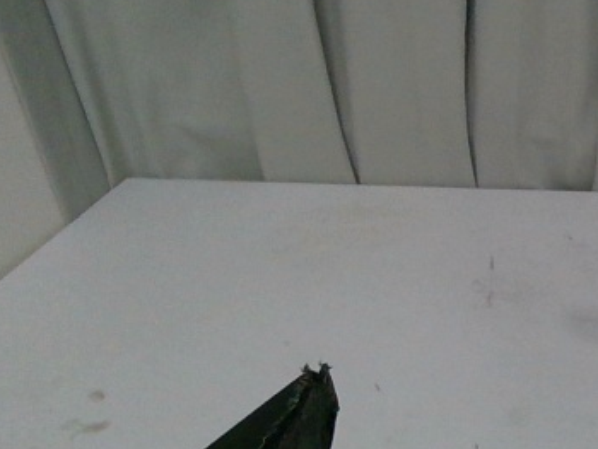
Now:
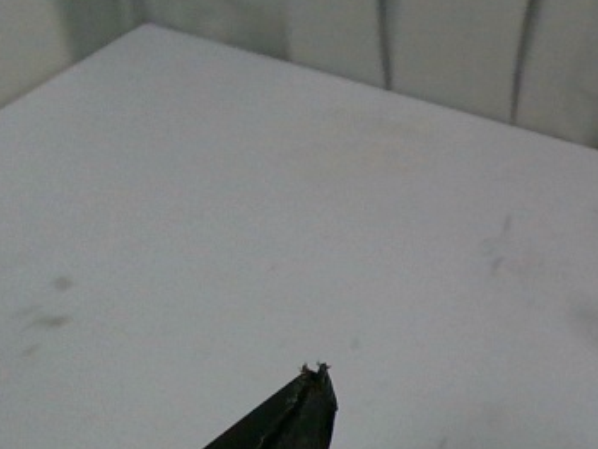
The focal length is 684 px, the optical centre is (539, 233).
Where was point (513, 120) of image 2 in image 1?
[477, 183]
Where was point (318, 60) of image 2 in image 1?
[290, 171]
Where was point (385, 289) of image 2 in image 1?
[393, 338]
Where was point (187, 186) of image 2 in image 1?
[194, 296]
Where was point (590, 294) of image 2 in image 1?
[580, 303]
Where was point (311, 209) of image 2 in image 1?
[311, 290]
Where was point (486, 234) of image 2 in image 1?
[474, 277]
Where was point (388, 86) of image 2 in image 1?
[358, 180]
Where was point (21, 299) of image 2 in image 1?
[62, 416]
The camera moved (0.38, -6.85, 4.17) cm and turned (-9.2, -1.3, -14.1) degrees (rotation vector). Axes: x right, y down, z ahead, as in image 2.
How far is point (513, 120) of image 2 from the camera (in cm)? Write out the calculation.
Same point in image 1: (477, 183)
Lens distortion: small
With the camera's turn undone = (477, 183) rotated by (9.2, 1.3, 14.1) degrees = (519, 59)
Shift in y = 59 − 120 = -61 px
Pixels from centre = 59 − 233 = -174 px
Depth = (focal length × move down − pixels from centre × move ahead) / shift = (684 × (-6.85) − (-174) × 4.17) / (-61) = (-4685.4 − (-725.58)) / (-61) = -3959.82 / (-61) = 64.9 cm
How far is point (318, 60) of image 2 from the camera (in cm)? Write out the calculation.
Same point in image 1: (290, 171)
Lens distortion: small
With the camera's turn undone = (290, 171) rotated by (9.2, 1.3, 14.1) degrees = (336, 0)
Shift in y = 0 − 60 = -60 px
Pixels from centre = 0 − 233 = -233 px
Depth = (focal length × move down − pixels from centre × move ahead) / shift = (684 × (-6.85) − (-233) × 4.17) / (-60) = (-4685.4 − (-971.61)) / (-60) = -3713.79 / (-60) = 61.9 cm
